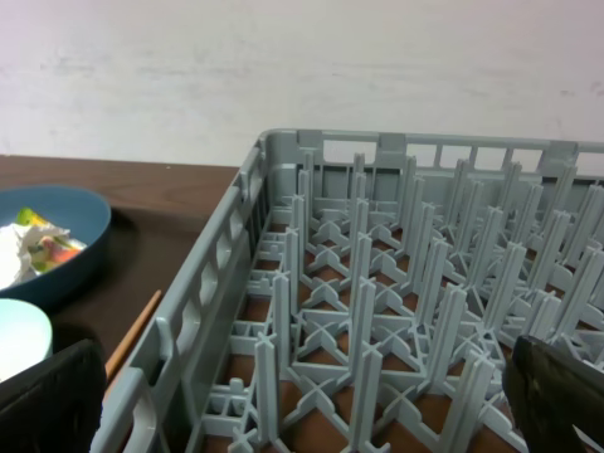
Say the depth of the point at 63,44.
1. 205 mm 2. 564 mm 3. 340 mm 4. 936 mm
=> 2
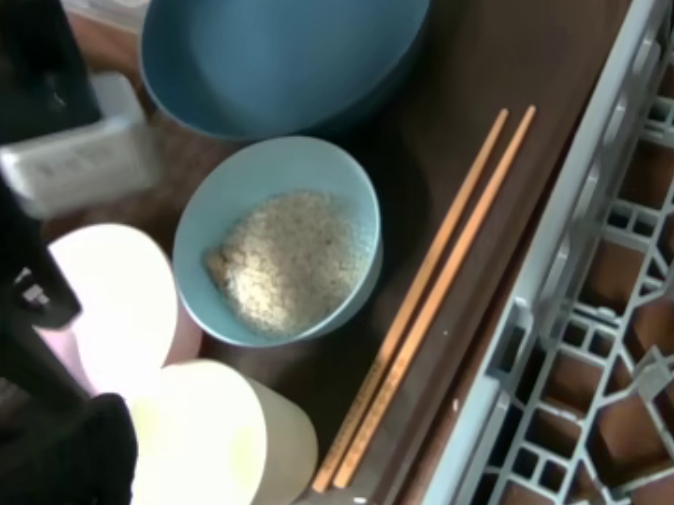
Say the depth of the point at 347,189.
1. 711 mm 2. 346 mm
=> 2
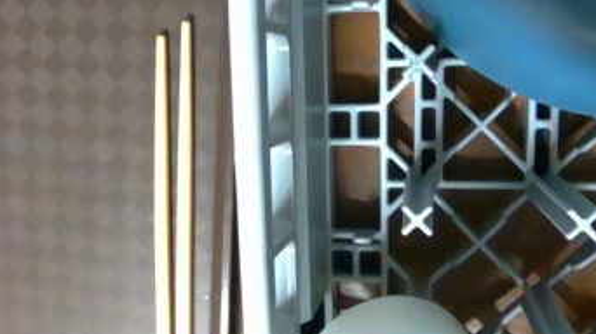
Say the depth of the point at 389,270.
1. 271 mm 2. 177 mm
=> 1
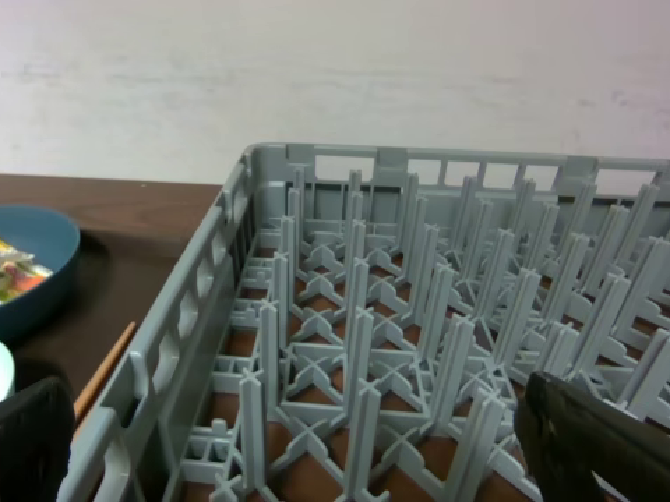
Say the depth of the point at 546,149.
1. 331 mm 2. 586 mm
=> 2
